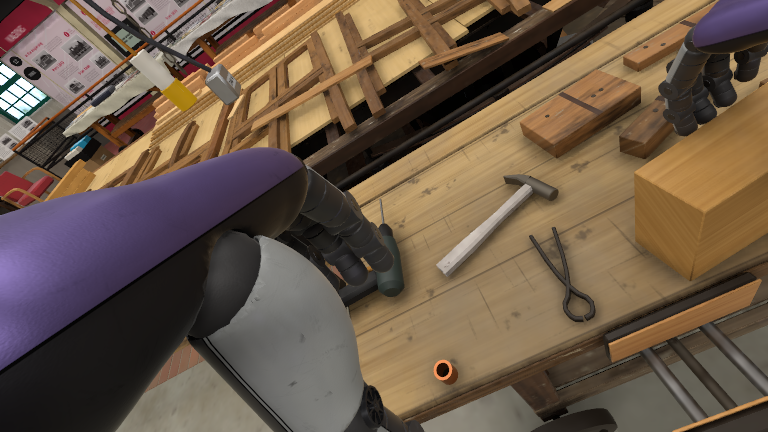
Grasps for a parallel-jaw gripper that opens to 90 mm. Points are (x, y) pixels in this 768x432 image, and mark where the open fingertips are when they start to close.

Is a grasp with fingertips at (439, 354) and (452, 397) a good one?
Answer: Yes

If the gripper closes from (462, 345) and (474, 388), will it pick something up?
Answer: No

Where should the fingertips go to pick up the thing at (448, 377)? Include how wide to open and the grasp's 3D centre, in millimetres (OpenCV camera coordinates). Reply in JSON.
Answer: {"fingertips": [[439, 387], [456, 361]], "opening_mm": 54, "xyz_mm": [113, 278, 625]}

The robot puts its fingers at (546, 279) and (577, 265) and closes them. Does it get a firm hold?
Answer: Yes

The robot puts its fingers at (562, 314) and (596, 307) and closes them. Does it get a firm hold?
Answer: No

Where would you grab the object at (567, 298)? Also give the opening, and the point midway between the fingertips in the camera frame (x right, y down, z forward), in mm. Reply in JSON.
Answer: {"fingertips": [[547, 277], [575, 269]], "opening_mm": 48, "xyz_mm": [317, 103, 637]}

